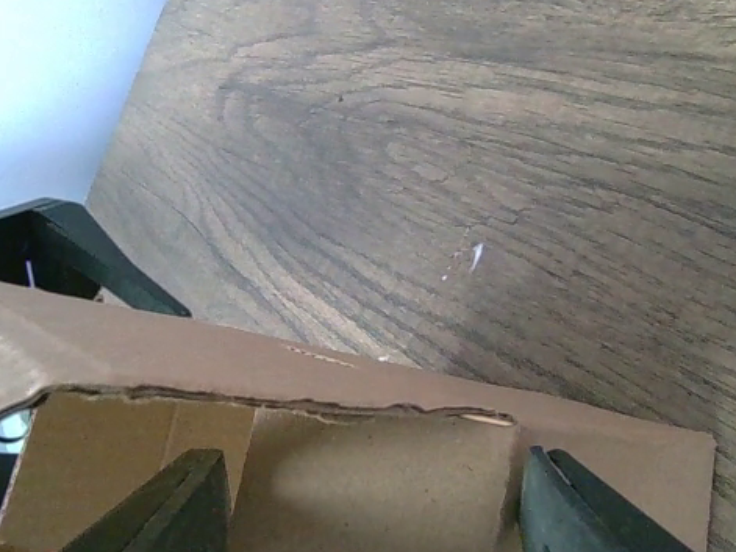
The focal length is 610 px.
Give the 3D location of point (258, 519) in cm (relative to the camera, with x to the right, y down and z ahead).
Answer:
(-2.0, 4.5, 11.2)

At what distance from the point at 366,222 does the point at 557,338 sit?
12.0cm

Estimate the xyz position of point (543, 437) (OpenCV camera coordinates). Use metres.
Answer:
(0.030, 0.028, 0.105)

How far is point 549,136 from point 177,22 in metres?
0.452

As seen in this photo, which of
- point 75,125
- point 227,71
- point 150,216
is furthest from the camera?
point 75,125

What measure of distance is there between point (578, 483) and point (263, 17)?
426 millimetres

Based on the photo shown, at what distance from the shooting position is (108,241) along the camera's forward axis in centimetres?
22.9

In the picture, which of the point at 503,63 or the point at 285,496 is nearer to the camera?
the point at 285,496

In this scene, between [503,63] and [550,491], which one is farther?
[503,63]

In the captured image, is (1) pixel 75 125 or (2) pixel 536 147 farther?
(1) pixel 75 125

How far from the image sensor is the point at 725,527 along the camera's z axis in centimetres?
16.3

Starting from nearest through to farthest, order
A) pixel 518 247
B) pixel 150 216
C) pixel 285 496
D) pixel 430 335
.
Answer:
pixel 285 496
pixel 518 247
pixel 430 335
pixel 150 216

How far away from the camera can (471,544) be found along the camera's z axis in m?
0.097

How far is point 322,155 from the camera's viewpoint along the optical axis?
1.115 feet

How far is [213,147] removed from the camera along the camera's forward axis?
44.5 cm

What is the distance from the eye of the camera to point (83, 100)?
0.649 metres

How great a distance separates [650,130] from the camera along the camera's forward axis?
20.4 centimetres

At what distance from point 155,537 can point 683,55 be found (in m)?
0.212

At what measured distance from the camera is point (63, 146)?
655mm

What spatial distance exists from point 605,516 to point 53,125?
702mm

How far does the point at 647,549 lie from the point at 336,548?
5.6 centimetres

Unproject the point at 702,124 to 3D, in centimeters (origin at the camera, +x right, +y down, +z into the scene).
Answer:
(10.6, -4.8, 19.1)

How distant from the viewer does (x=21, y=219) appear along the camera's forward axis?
8.84 inches
